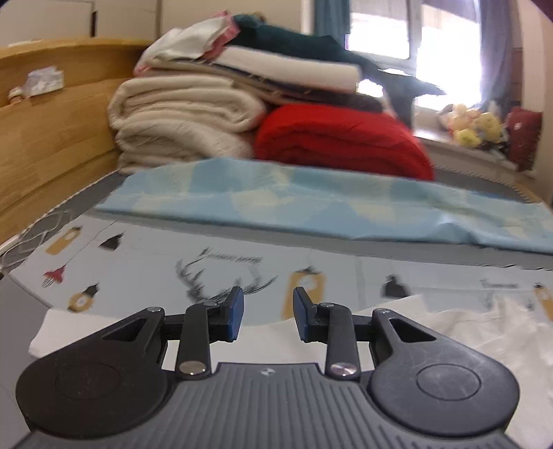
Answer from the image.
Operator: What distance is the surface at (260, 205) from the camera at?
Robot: 64.5 cm
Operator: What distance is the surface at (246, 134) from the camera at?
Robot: 80.2 cm
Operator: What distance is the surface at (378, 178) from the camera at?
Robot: 69.2 cm
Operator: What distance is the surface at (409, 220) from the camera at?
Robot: 59.8 cm
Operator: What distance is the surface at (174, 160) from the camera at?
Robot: 81.4 cm
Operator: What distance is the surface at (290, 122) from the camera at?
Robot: 68.9 cm
